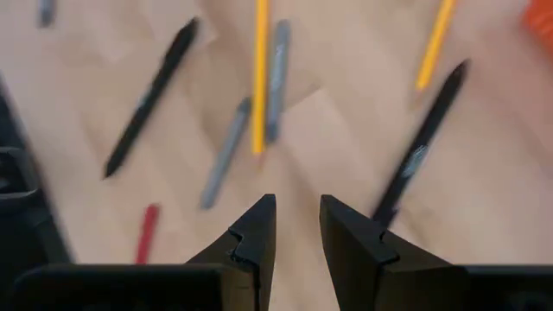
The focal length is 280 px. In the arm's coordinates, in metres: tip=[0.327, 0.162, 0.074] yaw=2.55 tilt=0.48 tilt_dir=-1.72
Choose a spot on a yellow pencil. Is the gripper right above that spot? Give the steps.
Yellow pencil: at (442, 28)
Going straight down, the gripper lands at: (317, 193)
Offset right in the picture ≈ 0.081 m
Offset up in the picture ≈ 0.109 m
Picture right, in the arm's axes = (cos(yaw), sin(yaw)) = (cos(2.55), sin(2.55)) = (-0.830, 0.558)
Picture up, in the arm's axes = (-sin(yaw), cos(yaw)) = (-0.558, -0.830)
Move = offset right × picture right + offset up × picture up = 0.081 × (-0.830, 0.558) + 0.109 × (-0.558, -0.830) = (-0.128, -0.045) m
Goal = tip + move = (0.327, 0.162) + (-0.128, -0.045) = (0.199, 0.117) m
Length of the move = √((-0.128)² + (-0.045)²) = 0.136 m
Lined up (within 0.02 m)? 0.136 ≥ 0.02, so no
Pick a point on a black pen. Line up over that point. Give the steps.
Black pen: at (183, 40)
Going straight down, the gripper lands at: (317, 193)
Offset right in the picture ≈ -0.102 m
Offset up in the picture ≈ 0.116 m
Picture right, in the arm's axes = (cos(yaw), sin(yaw)) = (cos(2.55), sin(2.55)) = (-0.830, 0.558)
Picture up, in the arm's axes = (-sin(yaw), cos(yaw)) = (-0.558, -0.830)
Move = offset right × picture right + offset up × picture up = -0.102 × (-0.830, 0.558) + 0.116 × (-0.558, -0.830) = (0.020, -0.153) m
Goal = tip + move = (0.327, 0.162) + (0.020, -0.153) = (0.347, 0.009) m
Length of the move = √(0.020² + (-0.153)²) = 0.154 m
Lined up before the move (within 0.02 m)? 0.154 ≥ 0.02, so no
